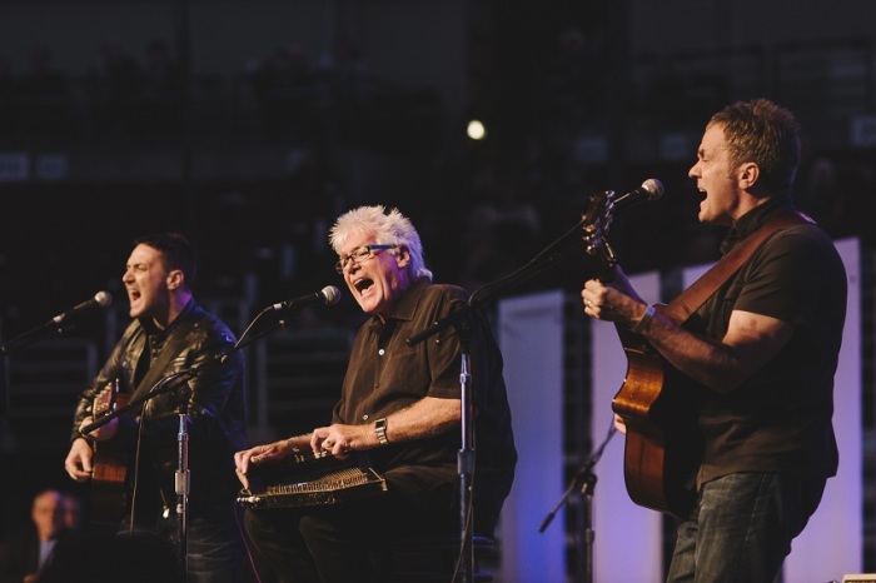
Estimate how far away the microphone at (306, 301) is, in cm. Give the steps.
Edges: (273, 304), (341, 294)
True size across the view: about 23.1 cm
Apparent size = sqrt((341 - 273)^2 + (304 - 294)^2) = 69 px
Focal length: about 2790 px
Depth = focal length * true size / apparent size = 2790 * 23.1 / 69 = 934.0 cm
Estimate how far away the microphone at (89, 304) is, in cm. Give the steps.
Edges: (51, 320), (112, 297)
True size across the view: about 25.5 cm
Apparent size = sqrt((112 - 51)^2 + (320 - 297)^2) = 65 px
Depth = focal length * true size / apparent size = 2790 * 25.5 / 65 = 1094.5 cm
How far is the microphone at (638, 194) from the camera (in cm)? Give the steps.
Edges: (613, 201), (664, 186)
True size across the view: about 14.0 cm
Apparent size = sqrt((664 - 613)^2 + (201 - 186)^2) = 53 px
Depth = focal length * true size / apparent size = 2790 * 14.0 / 53 = 737.0 cm
